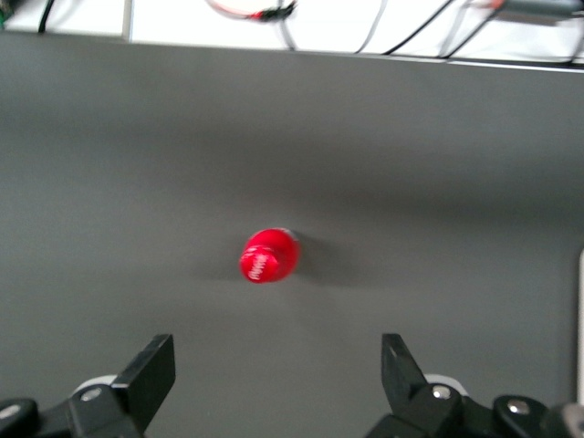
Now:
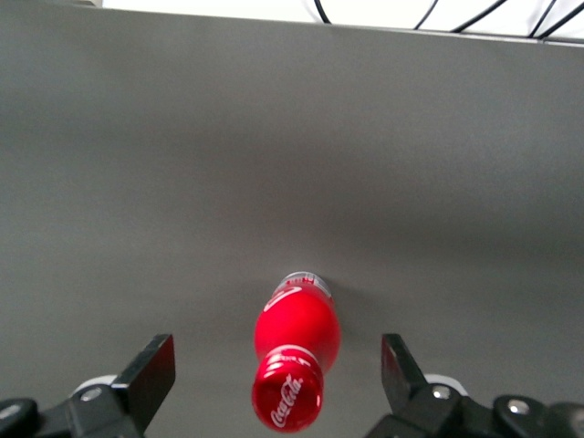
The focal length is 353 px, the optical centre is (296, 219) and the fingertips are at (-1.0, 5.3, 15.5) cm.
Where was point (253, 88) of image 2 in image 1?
[242, 97]
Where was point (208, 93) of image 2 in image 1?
[209, 101]
